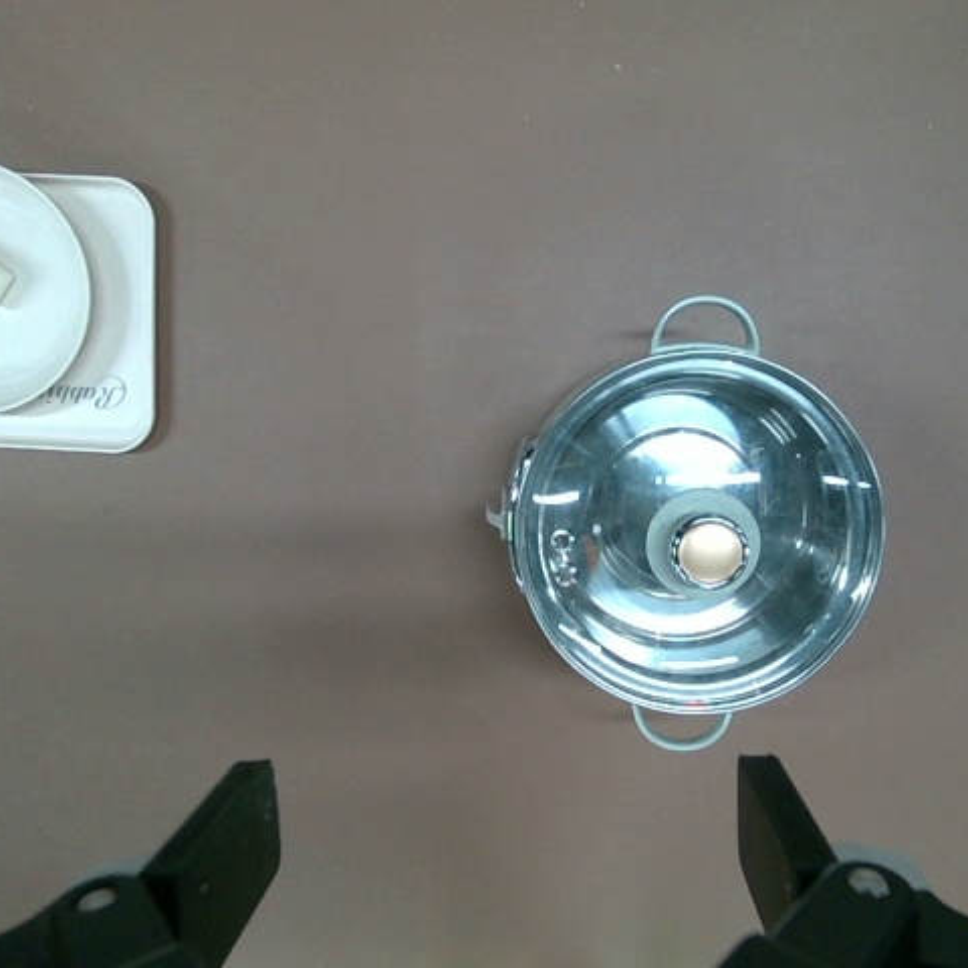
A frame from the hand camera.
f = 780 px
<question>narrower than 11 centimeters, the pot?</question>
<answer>no</answer>
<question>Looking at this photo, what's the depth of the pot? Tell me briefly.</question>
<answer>Looks like 47 centimeters.</answer>
